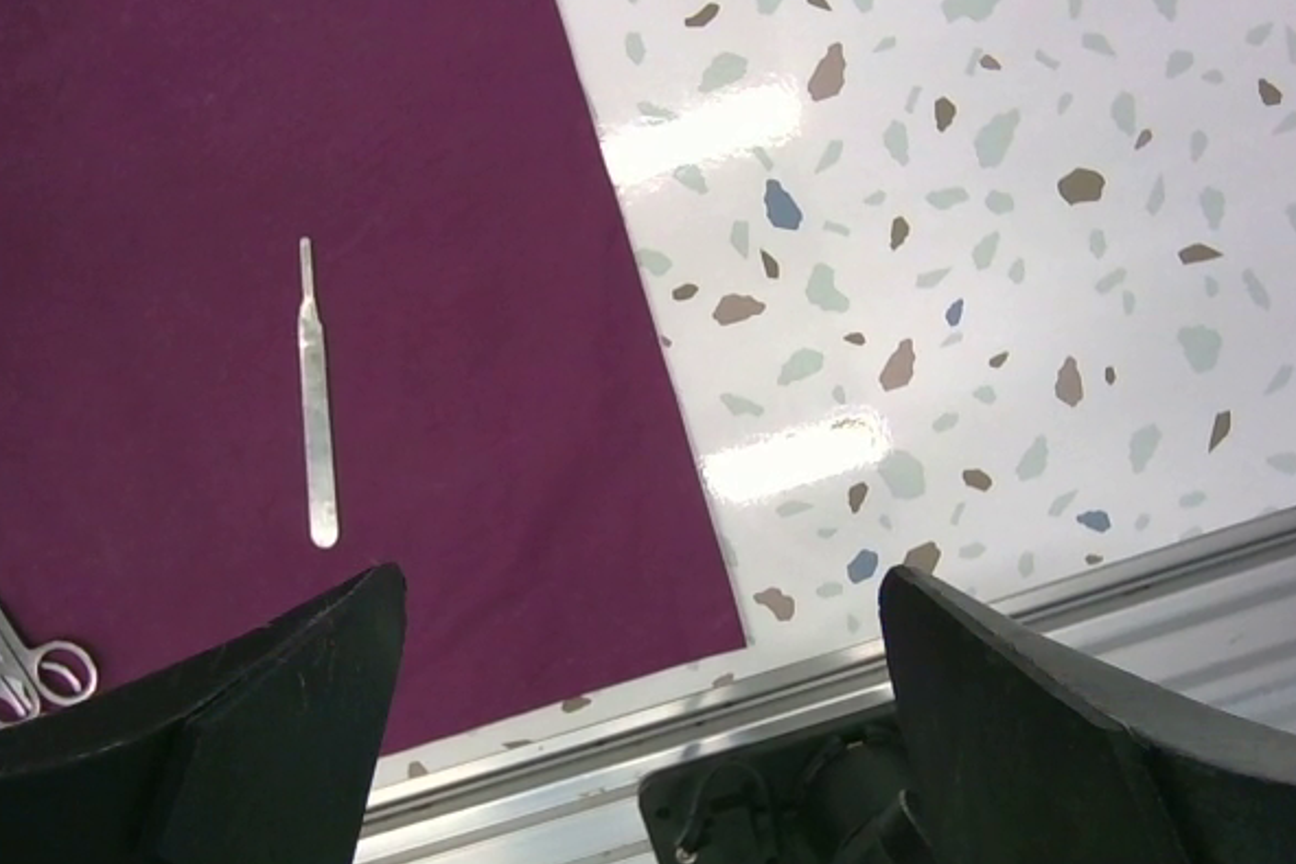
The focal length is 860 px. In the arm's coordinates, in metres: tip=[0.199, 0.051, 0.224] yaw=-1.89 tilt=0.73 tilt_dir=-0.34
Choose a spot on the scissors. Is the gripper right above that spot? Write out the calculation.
Scissors: pixel (22, 679)
Going straight down, the gripper lands at: (638, 453)
Gap right in the image ≈ -0.266 m
Gap up in the image ≈ -0.097 m
Image right, in the arm's axes = (cos(yaw), sin(yaw)) = (cos(-1.89), sin(-1.89)) = (-0.314, -0.949)
Image up, in the arm's axes = (-sin(yaw), cos(yaw)) = (0.949, -0.314)
Move = gap right × image right + gap up × image up = -0.266 × (-0.314, -0.949) + (-0.097) × (0.949, -0.314) = (-0.009, 0.283) m
Goal = tip + move = (0.199, 0.051) + (-0.009, 0.283) = (0.190, 0.334) m
Length of the move = √((-0.009)² + 0.283²) = 0.283 m
Lined up (within 0.02 m)? 0.283 ≥ 0.02, so no
